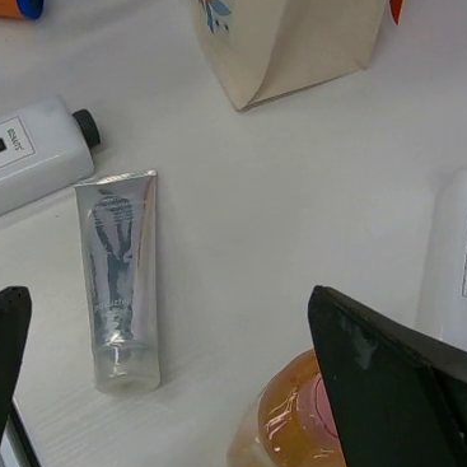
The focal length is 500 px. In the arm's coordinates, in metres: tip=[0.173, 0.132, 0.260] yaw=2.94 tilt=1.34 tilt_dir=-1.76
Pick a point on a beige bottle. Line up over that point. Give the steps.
Beige bottle: at (285, 446)
Where the gripper would land: (184, 413)
Error right in the image ~ 0.045 m
Error up in the image ~ -0.035 m
Image right, in the arm's axes = (cos(yaw), sin(yaw)) = (cos(2.94), sin(2.94)) = (-0.980, 0.200)
Image up, in the arm's axes = (-sin(yaw), cos(yaw)) = (-0.200, -0.980)
Move = error right * image right + error up * image up = 0.045 * (-0.980, 0.200) + (-0.035) * (-0.200, -0.980) = (-0.037, 0.043) m
Goal = tip + move = (0.173, 0.132) + (-0.037, 0.043) = (0.136, 0.175) m
Distance to move = sqrt((-0.037)**2 + 0.043**2) = 0.057 m
Already lined up (within 0.02 m)? 0.057 >= 0.02, so no
